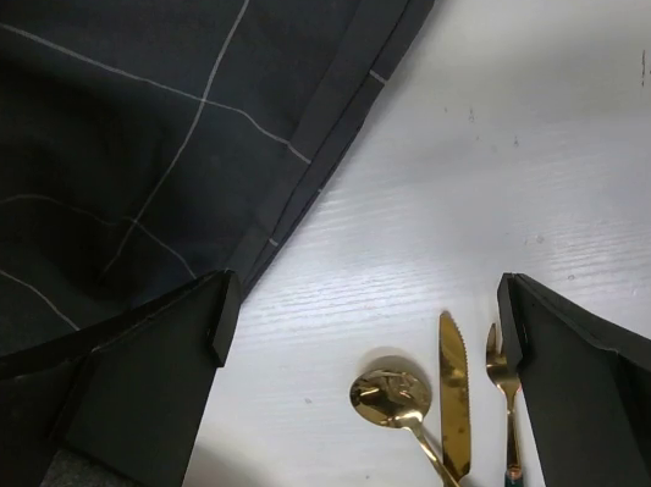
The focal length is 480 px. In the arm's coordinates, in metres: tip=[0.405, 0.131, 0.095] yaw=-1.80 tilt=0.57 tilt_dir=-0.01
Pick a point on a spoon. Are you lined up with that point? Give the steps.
Spoon: at (393, 397)
Spot straight below the gripper: (398, 211)
Gap right in the image ≈ -0.001 m
Gap up in the image ≈ -0.101 m
Image right, in the arm's axes = (cos(yaw), sin(yaw)) = (cos(-1.80), sin(-1.80)) = (-0.227, -0.974)
Image up, in the arm's axes = (-sin(yaw), cos(yaw)) = (0.974, -0.227)
Move = gap right × image right + gap up × image up = -0.001 × (-0.227, -0.974) + (-0.101) × (0.974, -0.227) = (-0.098, 0.024) m
Target = tip + move = (0.405, 0.131) + (-0.098, 0.024) = (0.307, 0.155) m
Length of the move = √((-0.098)² + 0.024²) = 0.101 m
Lined up (within 0.02 m)? 0.101 ≥ 0.02, so no
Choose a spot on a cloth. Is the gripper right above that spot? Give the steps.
Cloth: at (142, 90)
Spot straight below the gripper: (398, 211)
Gap right in the image ≈ -0.109 m
Gap up in the image ≈ 0.055 m
Image right, in the arm's axes = (cos(yaw), sin(yaw)) = (cos(-1.80), sin(-1.80)) = (-0.227, -0.974)
Image up, in the arm's axes = (-sin(yaw), cos(yaw)) = (0.974, -0.227)
Move = gap right × image right + gap up × image up = -0.109 × (-0.227, -0.974) + 0.055 × (0.974, -0.227) = (0.078, 0.094) m
Target = tip + move = (0.405, 0.131) + (0.078, 0.094) = (0.483, 0.225) m
Length of the move = √(0.078² + 0.094²) = 0.122 m
Lined up (within 0.02 m)? 0.122 ≥ 0.02, so no
